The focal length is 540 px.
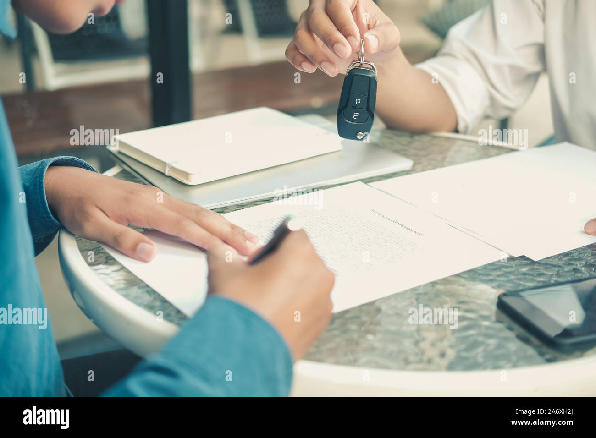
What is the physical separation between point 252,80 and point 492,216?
5.47ft

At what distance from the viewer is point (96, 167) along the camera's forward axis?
189cm

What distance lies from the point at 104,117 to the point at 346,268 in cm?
147

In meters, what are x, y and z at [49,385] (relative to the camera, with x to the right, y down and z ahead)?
(-0.21, 0.14, 0.45)

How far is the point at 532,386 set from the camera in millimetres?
386

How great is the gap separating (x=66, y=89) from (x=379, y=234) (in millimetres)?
1785

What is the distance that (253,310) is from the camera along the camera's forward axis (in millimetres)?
368

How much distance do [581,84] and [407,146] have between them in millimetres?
398

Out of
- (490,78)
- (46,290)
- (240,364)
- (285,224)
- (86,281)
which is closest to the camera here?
(240,364)

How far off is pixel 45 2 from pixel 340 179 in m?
0.41

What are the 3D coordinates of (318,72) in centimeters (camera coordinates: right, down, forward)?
(9, -65, 241)

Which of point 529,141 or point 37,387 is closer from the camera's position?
point 37,387

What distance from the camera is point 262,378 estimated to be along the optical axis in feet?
1.14

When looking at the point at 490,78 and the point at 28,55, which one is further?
the point at 28,55

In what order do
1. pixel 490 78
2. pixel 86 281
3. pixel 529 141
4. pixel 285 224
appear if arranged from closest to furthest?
pixel 285 224
pixel 86 281
pixel 490 78
pixel 529 141

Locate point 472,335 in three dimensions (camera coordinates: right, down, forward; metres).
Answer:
(0.14, 0.09, 0.44)

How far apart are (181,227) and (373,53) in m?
0.48

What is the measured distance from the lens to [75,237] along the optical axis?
1.97ft

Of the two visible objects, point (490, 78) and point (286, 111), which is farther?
point (286, 111)

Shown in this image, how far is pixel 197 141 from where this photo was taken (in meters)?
0.81

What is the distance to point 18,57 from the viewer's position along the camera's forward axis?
169 inches

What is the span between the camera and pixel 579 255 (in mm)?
559

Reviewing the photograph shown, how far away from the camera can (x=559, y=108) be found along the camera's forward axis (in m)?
1.09
